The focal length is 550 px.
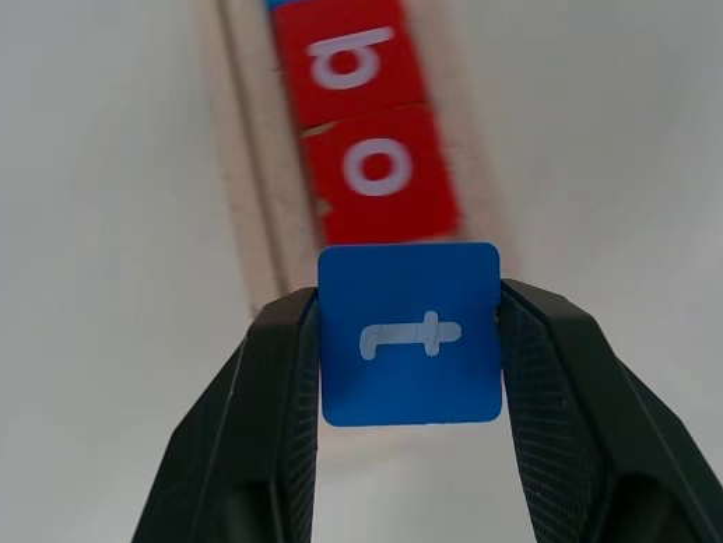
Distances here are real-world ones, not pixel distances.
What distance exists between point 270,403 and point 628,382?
0.043 meters

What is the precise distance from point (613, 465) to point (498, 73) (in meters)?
0.100

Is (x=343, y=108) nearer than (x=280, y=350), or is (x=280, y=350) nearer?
(x=280, y=350)

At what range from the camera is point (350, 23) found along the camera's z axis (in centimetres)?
11.6

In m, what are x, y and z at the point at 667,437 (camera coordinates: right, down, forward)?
(0.034, 0.019, 0.060)

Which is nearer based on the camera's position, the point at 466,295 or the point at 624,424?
the point at 624,424

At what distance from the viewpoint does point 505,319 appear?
0.091 meters

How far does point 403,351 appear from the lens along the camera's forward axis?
95mm

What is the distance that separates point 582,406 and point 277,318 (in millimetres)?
43

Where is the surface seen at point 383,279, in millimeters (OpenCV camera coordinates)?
(4, 1, 95)

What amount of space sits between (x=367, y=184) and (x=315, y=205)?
0.013 metres

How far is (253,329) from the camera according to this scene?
0.077 meters

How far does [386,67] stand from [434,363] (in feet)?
0.205

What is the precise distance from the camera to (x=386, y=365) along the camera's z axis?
95mm

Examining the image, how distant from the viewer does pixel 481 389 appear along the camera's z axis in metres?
0.095

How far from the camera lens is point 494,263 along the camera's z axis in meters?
0.094

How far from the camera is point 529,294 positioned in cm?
8.7

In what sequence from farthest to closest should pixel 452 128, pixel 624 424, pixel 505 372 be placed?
pixel 452 128, pixel 505 372, pixel 624 424

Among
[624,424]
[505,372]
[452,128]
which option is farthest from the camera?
[452,128]

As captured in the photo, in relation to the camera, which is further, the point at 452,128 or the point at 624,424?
the point at 452,128

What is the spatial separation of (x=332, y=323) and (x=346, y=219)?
2.7cm

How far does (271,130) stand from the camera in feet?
0.403

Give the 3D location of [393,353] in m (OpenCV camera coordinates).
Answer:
(0.006, 0.014, 0.095)
